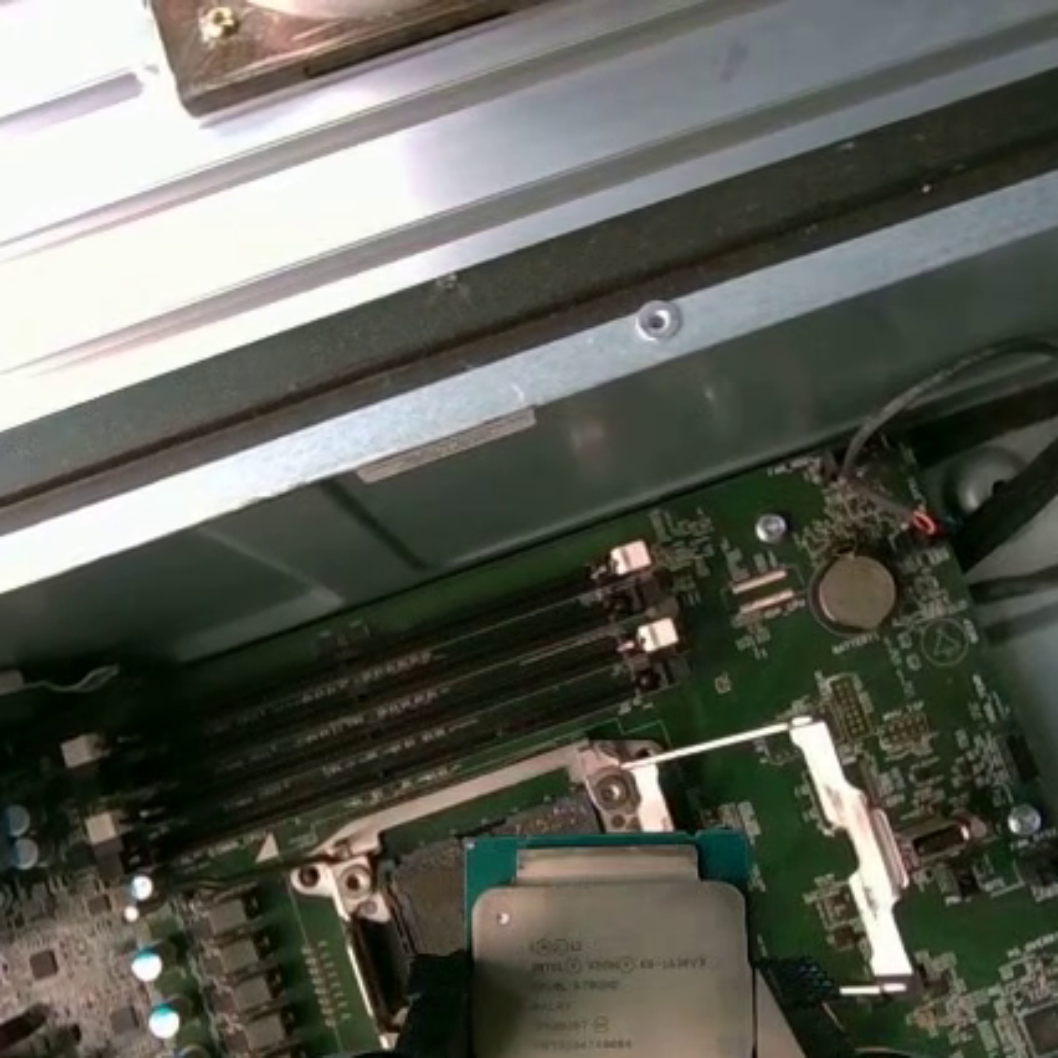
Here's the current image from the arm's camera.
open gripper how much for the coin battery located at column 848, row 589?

0.9in

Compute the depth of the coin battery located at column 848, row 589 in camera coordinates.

10.1in

